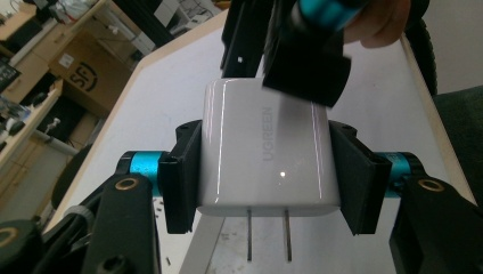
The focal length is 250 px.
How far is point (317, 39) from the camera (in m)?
0.082
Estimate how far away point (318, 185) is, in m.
0.089
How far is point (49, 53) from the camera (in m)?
2.207
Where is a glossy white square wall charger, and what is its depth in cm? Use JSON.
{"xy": [267, 171], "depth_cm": 9.1}
